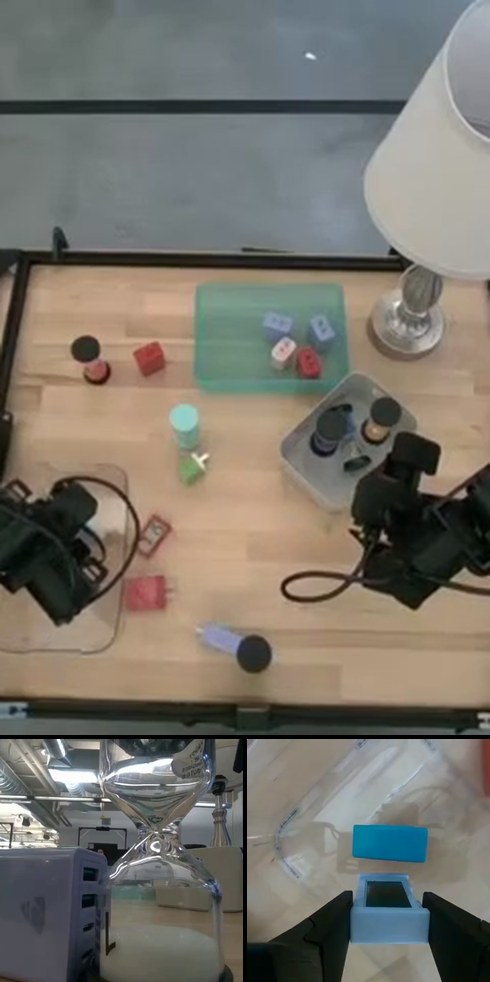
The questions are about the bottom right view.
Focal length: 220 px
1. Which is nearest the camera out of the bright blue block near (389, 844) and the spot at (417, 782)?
the bright blue block near (389, 844)
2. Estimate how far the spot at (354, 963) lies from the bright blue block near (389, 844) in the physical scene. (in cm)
roughly 13.5 centimeters
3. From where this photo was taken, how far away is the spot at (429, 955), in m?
roughly 0.183 meters
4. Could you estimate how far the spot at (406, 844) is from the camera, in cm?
roughly 10.1 centimeters
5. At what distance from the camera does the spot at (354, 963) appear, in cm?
roughly 19.1 centimeters
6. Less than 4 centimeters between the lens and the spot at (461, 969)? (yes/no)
no
